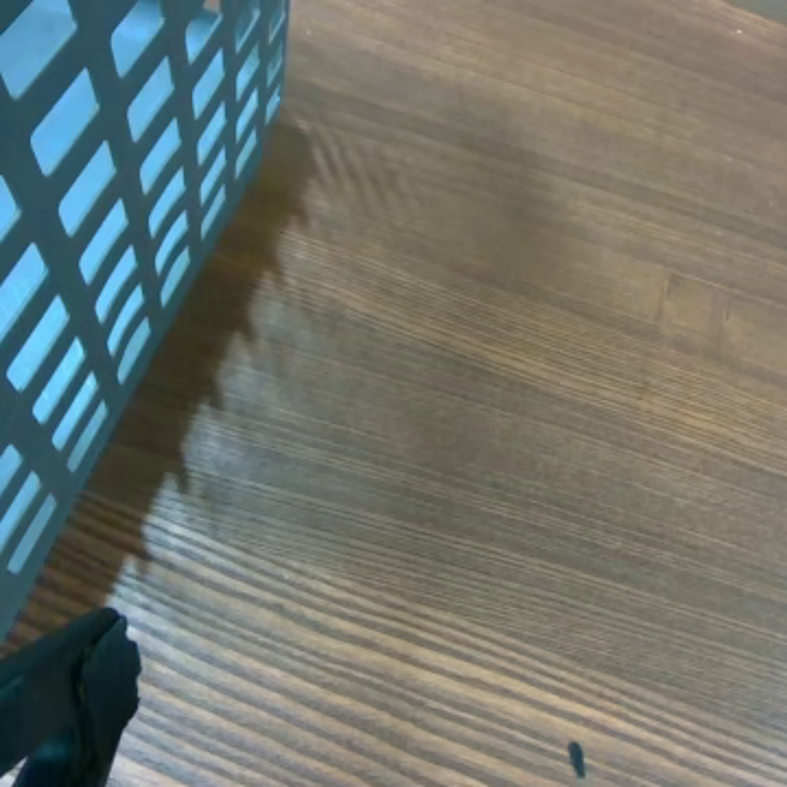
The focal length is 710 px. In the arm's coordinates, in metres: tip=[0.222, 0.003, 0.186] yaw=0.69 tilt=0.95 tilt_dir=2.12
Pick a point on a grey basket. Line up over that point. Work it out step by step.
Grey basket: pixel (25, 149)
Spot straight below the gripper: (381, 722)
Offset right in the image ≈ -0.096 m
Offset up in the image ≈ 0.101 m
Image right, in the arm's axes = (cos(yaw), sin(yaw)) = (cos(0.69), sin(0.69)) = (0.771, 0.637)
Image up, in the arm's axes = (-sin(yaw), cos(yaw)) = (-0.637, 0.771)
Move = offset right · image right + offset up · image up = -0.096 · (0.771, 0.637) + 0.101 · (-0.637, 0.771) = (-0.138, 0.017) m
Target = tip + move = (0.222, 0.003) + (-0.138, 0.017) = (0.084, 0.020) m
Length of the move = √((-0.138)² + 0.017²) = 0.139 m
Lined up before moving (within 0.02 m)? 0.139 ≥ 0.02, so no
